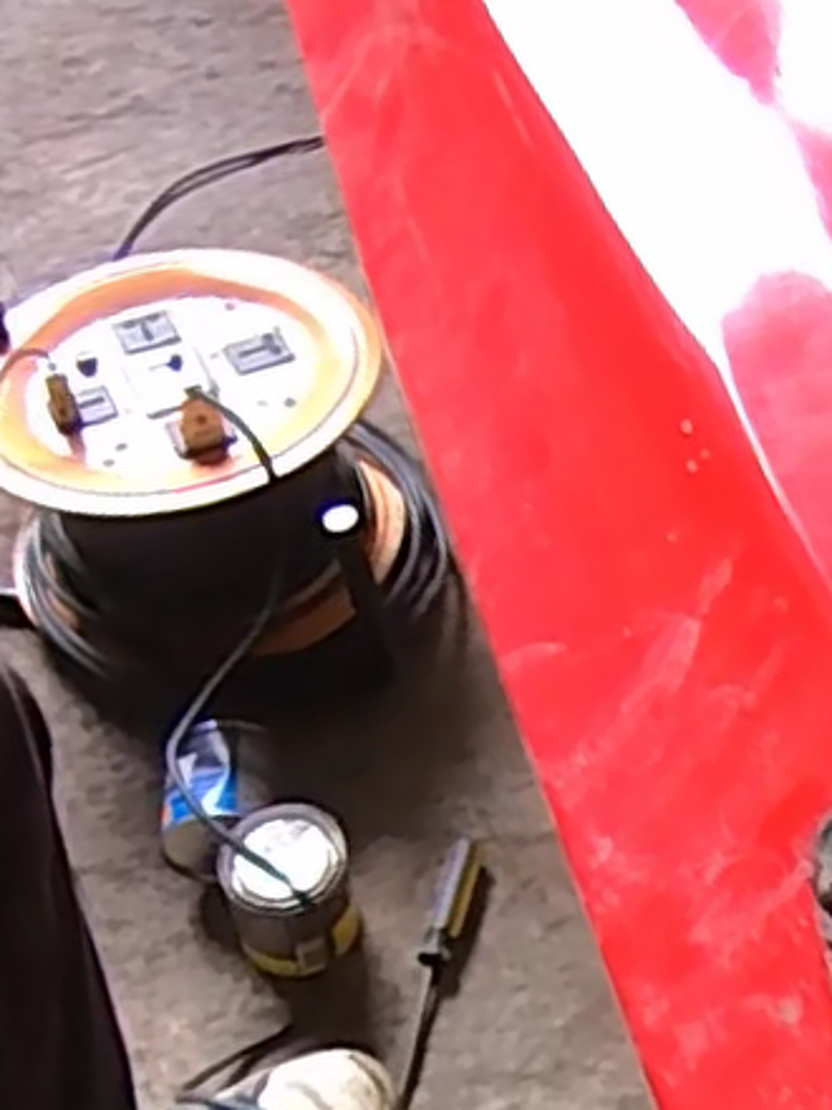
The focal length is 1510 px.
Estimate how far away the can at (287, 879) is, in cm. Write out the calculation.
Opposite edges: (287, 801), (287, 978)
Physical size ~ 10.4 cm
Apparent size = 978 - 801 = 177 px
Depth = focal length * physical size / apparent size = 1510 * 10.4 / 177 = 88.7 cm
